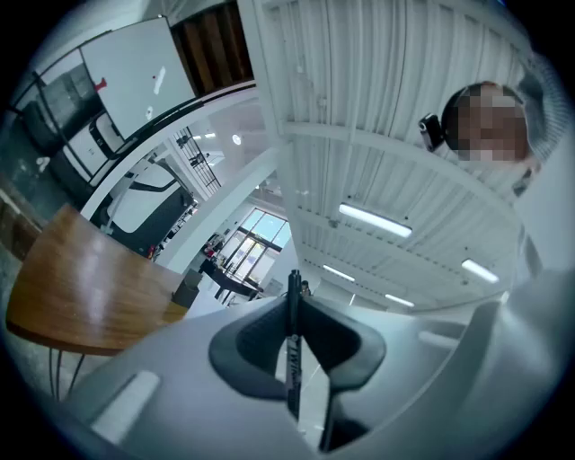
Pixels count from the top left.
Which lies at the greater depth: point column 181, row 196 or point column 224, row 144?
Point column 224, row 144
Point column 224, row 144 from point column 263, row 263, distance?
5.86 m
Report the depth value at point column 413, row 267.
2.43 m
